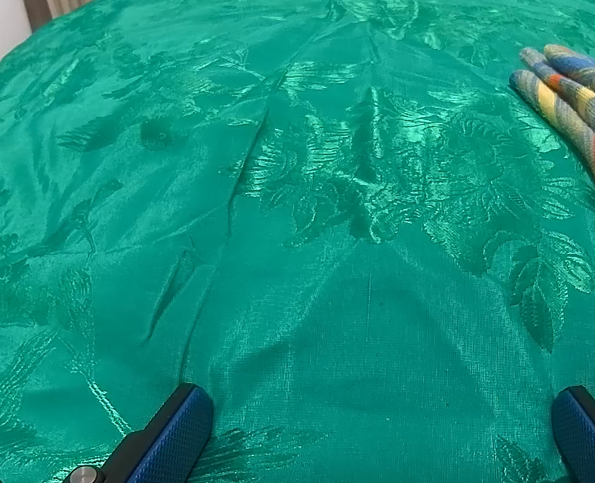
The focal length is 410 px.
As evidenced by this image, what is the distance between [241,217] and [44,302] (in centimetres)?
7.9

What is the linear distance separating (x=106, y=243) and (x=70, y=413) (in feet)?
0.200

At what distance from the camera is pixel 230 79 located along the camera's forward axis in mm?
201

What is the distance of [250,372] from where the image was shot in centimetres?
9.9

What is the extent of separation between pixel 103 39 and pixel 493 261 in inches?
15.97

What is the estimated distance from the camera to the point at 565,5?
325mm

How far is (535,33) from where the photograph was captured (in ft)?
0.783

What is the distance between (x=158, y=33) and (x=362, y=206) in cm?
28.6

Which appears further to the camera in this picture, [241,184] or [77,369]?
[241,184]

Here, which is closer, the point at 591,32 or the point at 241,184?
the point at 241,184

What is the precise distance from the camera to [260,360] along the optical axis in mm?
101

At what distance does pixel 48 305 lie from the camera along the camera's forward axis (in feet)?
0.400

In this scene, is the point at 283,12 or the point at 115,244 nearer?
the point at 115,244

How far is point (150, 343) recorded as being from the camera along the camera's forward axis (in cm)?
10.8

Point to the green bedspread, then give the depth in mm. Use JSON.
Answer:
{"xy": [320, 231], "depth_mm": 125}

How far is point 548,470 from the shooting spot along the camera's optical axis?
7.1 cm

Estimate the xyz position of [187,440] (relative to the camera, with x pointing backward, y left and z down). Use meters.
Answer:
(-0.085, 0.028, 0.045)

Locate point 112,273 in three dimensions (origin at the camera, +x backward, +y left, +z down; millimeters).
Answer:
(-125, 63, 9)
